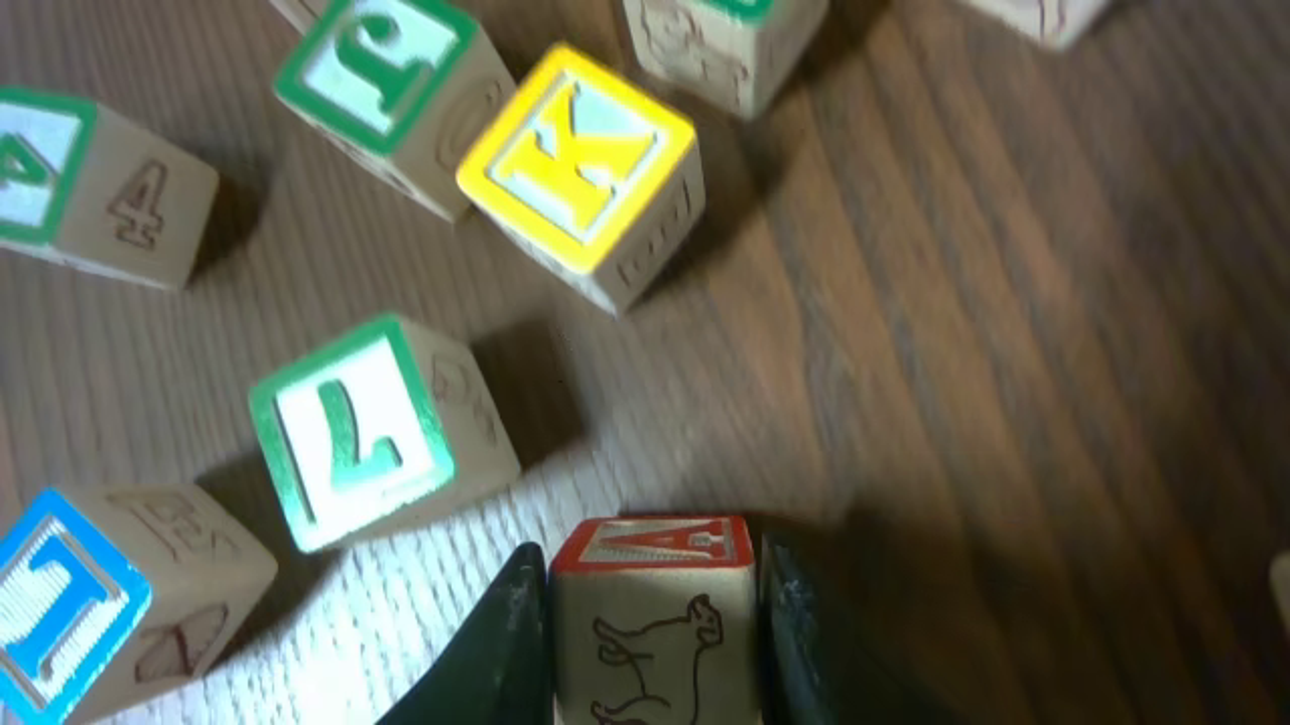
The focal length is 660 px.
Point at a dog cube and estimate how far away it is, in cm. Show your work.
Position in the image: (652, 574)
Edges: (555, 623), (754, 619)
Size in the image = √((754 - 555)² + (623 - 619)²) = 199 px
True size ≈ 2.7 cm
Distance = focal length · true size / size in the image = 660 · 2.7 / 199 = 9.0 cm
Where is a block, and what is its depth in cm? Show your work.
Position in the image: (105, 192)
Edges: (72, 264), (116, 113)
Size in the image = √((116 - 72)² + (264 - 113)²) = 157 px
True size ≈ 3.1 cm
Distance = focal length · true size / size in the image = 660 · 3.1 / 157 = 13.0 cm
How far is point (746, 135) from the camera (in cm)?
13.4
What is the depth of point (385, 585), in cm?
13.0
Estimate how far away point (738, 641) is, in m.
0.086
